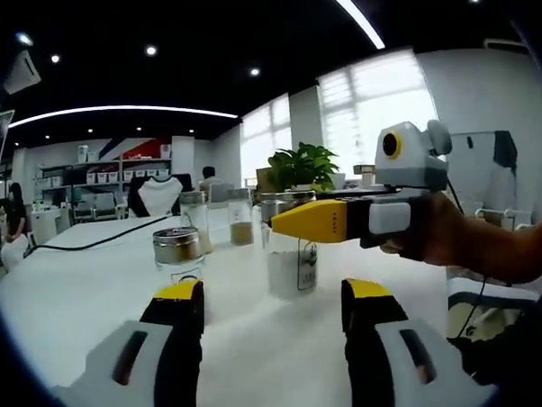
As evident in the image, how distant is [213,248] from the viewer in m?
0.444

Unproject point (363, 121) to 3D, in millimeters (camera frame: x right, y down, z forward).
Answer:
(1087, -973, 1906)

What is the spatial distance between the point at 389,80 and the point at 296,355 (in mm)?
2483

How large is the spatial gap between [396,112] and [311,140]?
1204 millimetres

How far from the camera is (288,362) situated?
0.332ft

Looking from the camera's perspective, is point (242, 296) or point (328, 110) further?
point (328, 110)

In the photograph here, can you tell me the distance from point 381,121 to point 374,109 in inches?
7.02

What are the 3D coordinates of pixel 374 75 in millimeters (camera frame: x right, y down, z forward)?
(1254, -1555, 1656)

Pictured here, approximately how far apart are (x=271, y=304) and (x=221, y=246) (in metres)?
0.307

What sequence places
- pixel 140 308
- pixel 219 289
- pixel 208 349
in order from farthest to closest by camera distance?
pixel 219 289, pixel 140 308, pixel 208 349

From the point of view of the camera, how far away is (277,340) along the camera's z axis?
127 mm

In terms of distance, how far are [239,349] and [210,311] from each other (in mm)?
72

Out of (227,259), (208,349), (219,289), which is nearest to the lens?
(208,349)

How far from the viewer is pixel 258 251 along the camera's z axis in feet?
1.313

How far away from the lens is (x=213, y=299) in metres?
0.203

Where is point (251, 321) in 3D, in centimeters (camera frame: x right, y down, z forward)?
(-1.9, 11.4, 15.7)

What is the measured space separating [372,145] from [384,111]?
0.444 metres

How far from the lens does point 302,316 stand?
16.0cm

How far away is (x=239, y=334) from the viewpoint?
137mm

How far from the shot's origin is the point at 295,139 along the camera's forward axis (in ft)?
8.502

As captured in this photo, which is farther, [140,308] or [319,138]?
[319,138]

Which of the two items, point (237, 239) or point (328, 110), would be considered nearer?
point (237, 239)

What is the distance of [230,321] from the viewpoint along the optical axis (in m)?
0.159
